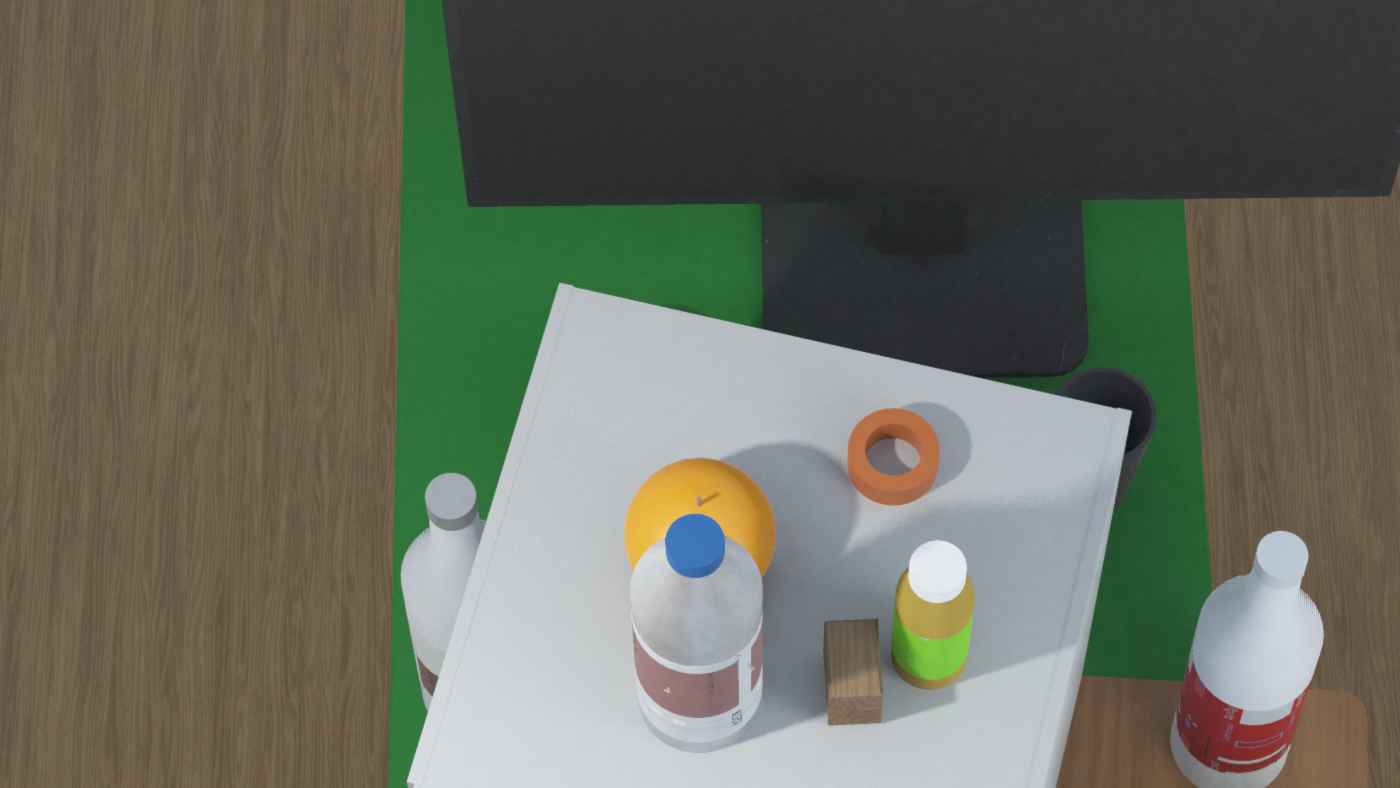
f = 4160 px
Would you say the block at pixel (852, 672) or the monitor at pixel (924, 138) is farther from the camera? The monitor.
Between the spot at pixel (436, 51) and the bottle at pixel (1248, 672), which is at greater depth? The spot at pixel (436, 51).
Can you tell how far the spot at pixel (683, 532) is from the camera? 2.09 m.
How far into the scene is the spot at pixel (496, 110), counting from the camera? 2.64 m.
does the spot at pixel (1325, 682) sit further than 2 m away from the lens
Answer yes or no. Yes.
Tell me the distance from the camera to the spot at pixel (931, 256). 2.84 m.
